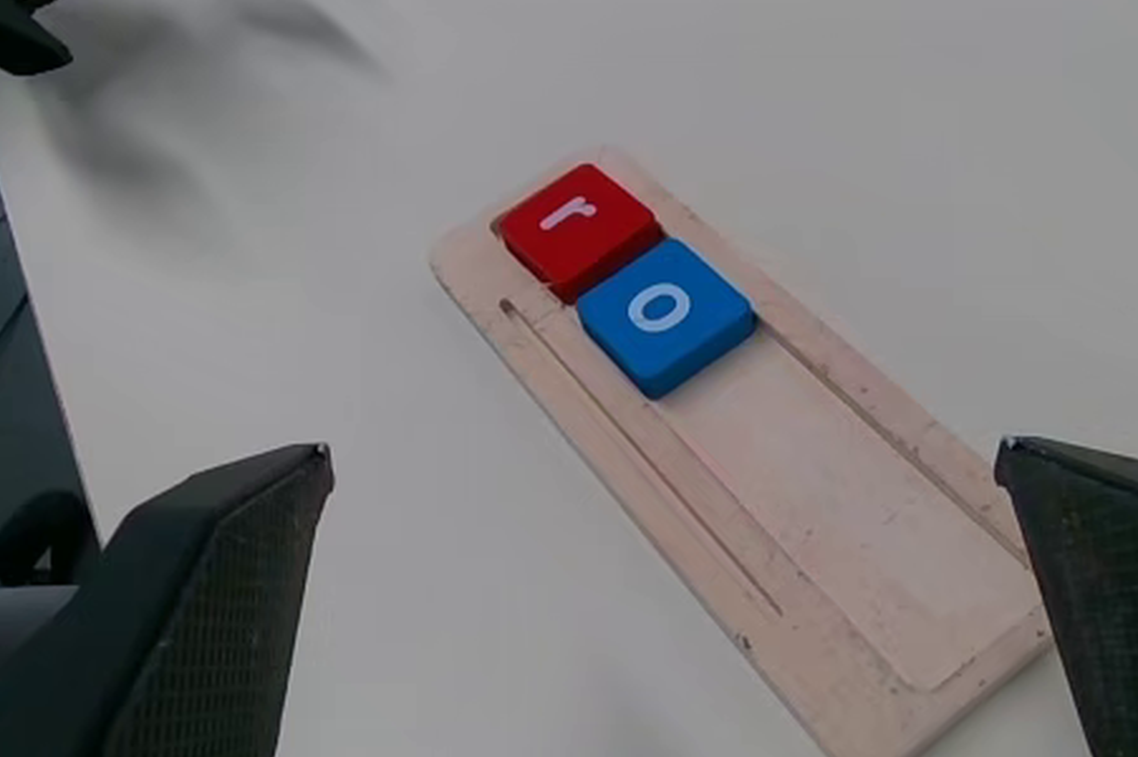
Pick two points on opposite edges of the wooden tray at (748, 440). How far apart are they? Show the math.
Actual span ≈ 6.5 cm
Endpoints: (641, 528), (856, 353)
Span in the image = √((856 - 641)² + (528 - 353)²) = 277 px
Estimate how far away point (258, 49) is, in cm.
36.3
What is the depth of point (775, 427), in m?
0.23
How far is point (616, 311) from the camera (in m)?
0.25
